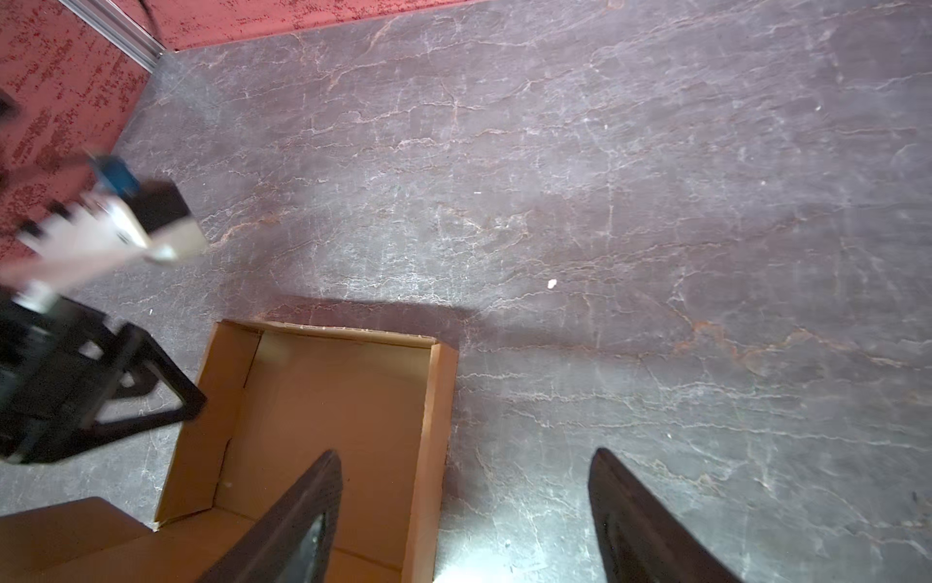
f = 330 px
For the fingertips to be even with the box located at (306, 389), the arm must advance 6 in.
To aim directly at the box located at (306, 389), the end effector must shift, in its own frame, down.
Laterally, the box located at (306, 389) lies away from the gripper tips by 5 in to the left.
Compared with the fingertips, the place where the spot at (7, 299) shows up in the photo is higher.
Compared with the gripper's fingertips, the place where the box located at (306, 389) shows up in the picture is higher.
